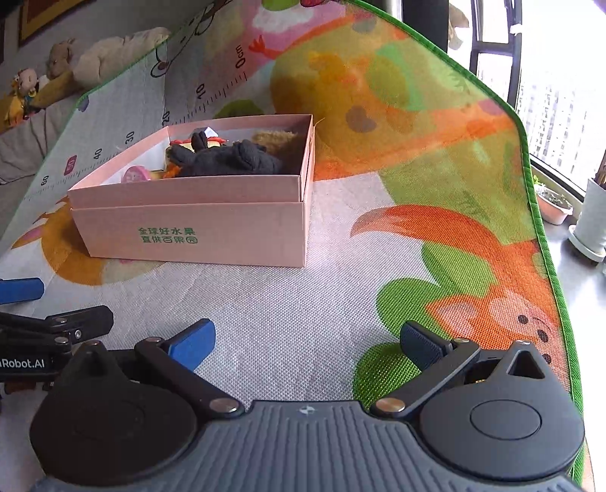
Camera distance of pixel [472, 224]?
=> approx. 24.3 centimetres
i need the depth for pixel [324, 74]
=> approx. 32.5 centimetres
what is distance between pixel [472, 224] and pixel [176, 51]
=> approx. 63.4 centimetres
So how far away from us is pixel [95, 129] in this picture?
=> approx. 50.9 centimetres
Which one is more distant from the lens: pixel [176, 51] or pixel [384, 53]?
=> pixel [176, 51]
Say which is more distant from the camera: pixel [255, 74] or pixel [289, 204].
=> pixel [255, 74]
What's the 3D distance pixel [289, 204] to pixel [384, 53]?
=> approx. 29.6 centimetres
